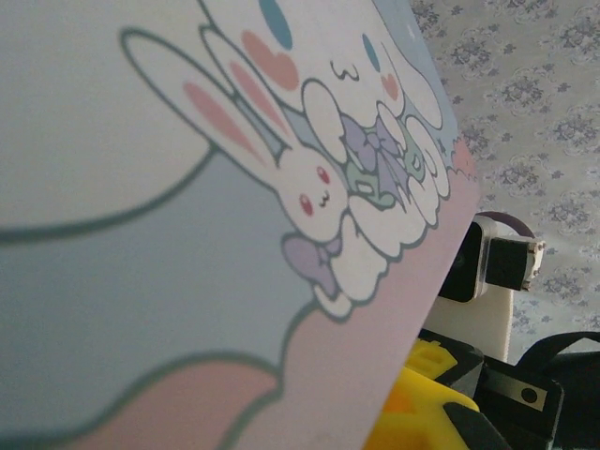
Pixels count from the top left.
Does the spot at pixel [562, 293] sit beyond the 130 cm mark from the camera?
no
